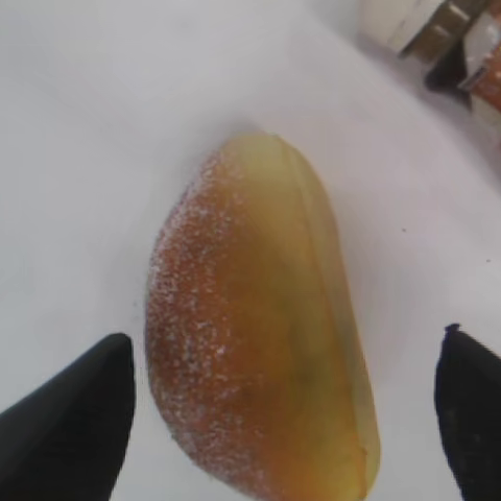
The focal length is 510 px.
Input: What planar nudge makes the fingers point straight at the bread at 260,333? [cm] Format: JSON Use signs: + is right and up.
Output: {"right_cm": -0.6, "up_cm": 0.4}
Input: Measured only along the gripper's pointing direction, how far away from the fingertips is the bread at 260,333? [cm] Format: JSON
Output: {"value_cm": 0.9}
